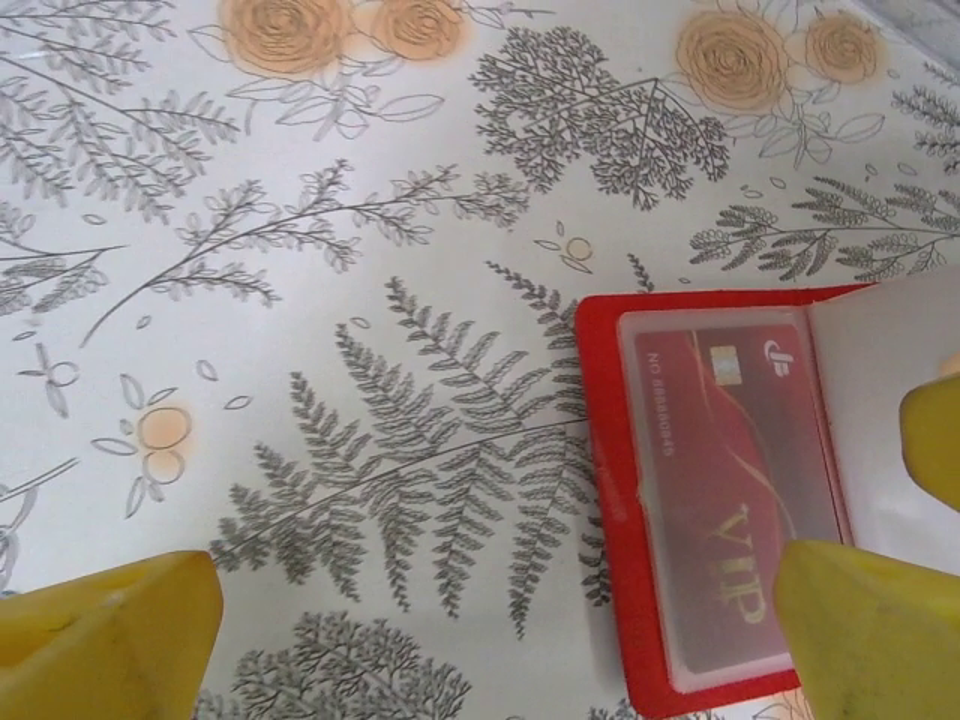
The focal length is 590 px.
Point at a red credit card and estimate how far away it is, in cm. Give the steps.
Location: (735, 465)
Edge pixels: (711, 329), (763, 658)
Span in pixels = sqrt((763 - 711)^2 + (658 - 329)^2) = 333 px
Real span ≈ 8.6 cm
Distance from the camera = focal length * real span / span in pixels = 590 * 8.6 / 333 = 15.2 cm
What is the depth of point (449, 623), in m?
0.15
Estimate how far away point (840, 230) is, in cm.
18.7
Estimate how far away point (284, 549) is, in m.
0.15
